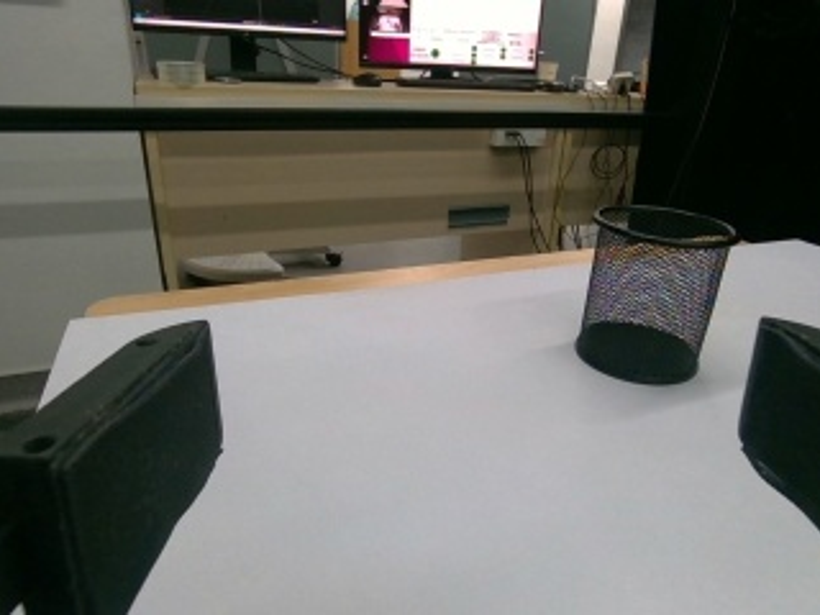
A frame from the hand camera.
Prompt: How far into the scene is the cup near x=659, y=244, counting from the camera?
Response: Around 32.2 cm

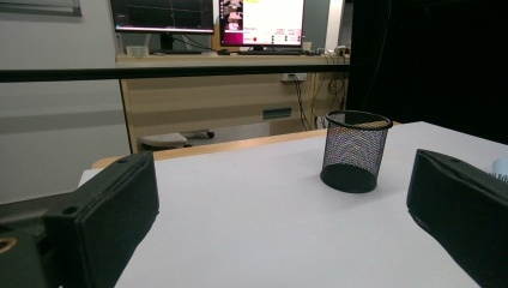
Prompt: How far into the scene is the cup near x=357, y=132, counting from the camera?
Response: Around 33.0 cm

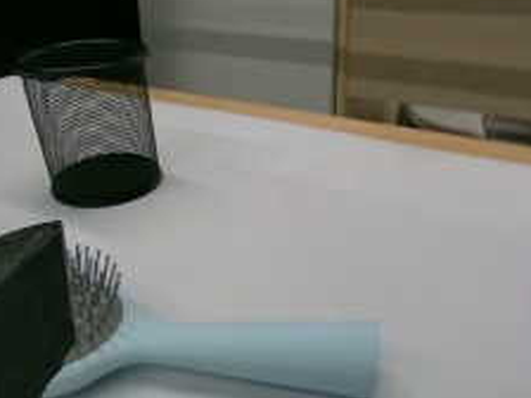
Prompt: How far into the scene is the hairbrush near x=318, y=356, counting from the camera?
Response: Around 20.1 cm

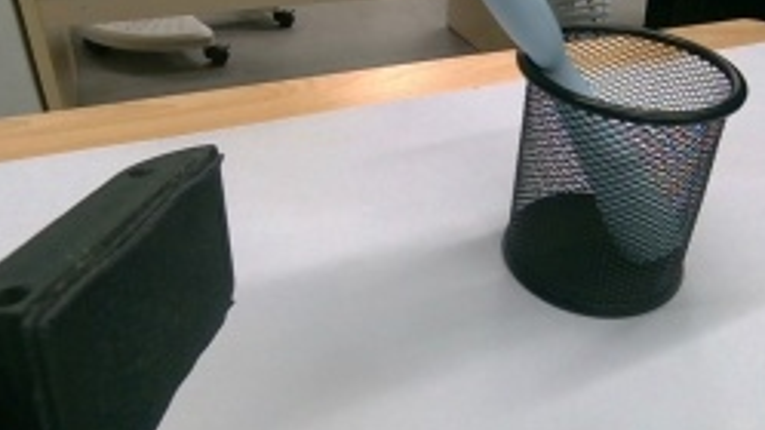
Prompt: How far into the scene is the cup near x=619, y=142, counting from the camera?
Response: Around 23.5 cm

